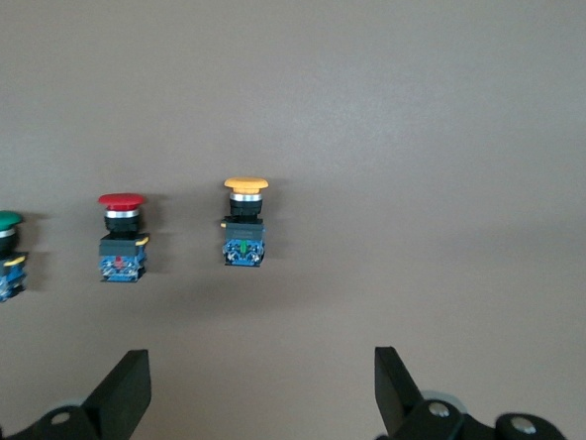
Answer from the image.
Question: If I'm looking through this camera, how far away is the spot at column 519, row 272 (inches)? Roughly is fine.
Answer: 15 inches

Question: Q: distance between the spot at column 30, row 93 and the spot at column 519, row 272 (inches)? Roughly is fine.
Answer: 20 inches

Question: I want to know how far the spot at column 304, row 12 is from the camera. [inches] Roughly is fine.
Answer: 13 inches

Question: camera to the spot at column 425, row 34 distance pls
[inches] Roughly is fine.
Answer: 14 inches

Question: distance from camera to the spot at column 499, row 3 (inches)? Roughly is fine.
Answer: 13 inches

